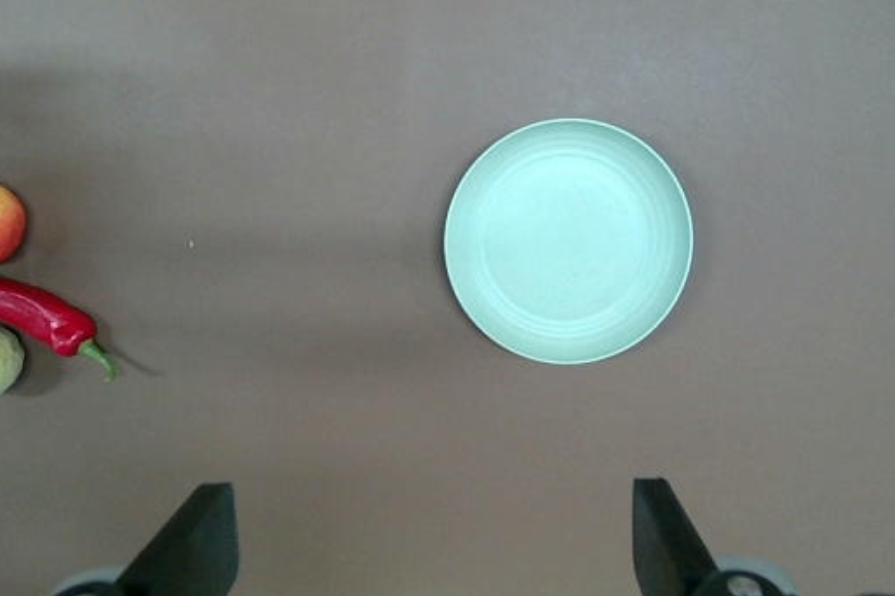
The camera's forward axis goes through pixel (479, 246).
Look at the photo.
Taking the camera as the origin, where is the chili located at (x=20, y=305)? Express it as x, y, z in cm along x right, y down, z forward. -43.0, 5.5, 62.5
